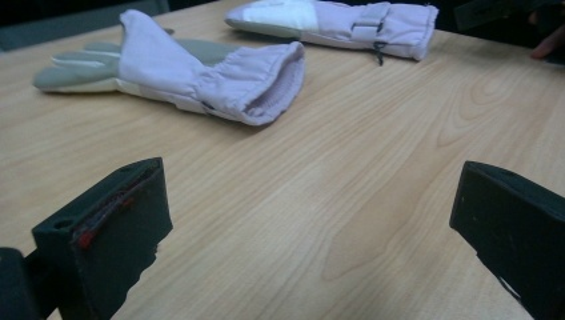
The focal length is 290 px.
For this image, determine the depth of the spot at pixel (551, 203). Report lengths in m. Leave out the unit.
0.063
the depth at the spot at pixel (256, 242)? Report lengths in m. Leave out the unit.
0.147
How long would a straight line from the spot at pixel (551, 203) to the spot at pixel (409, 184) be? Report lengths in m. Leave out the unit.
0.112
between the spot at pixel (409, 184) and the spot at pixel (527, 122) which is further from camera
spot at pixel (527, 122)
